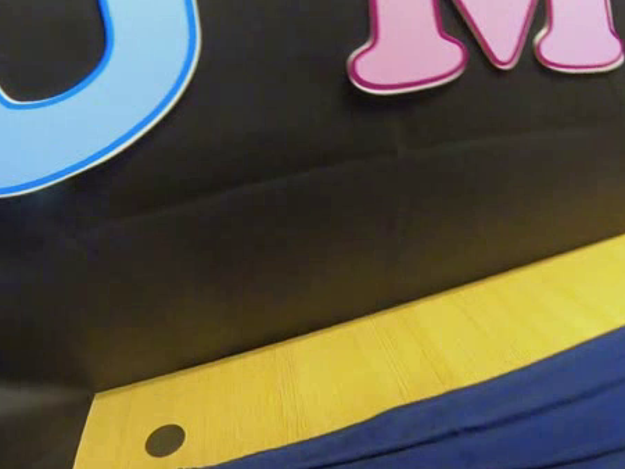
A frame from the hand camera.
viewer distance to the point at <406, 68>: 37.1 centimeters
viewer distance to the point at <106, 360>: 51.5 centimeters
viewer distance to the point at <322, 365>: 51.6 centimeters
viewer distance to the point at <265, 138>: 38.3 centimeters
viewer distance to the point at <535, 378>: 39.2 centimeters
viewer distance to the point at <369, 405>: 43.3 centimeters
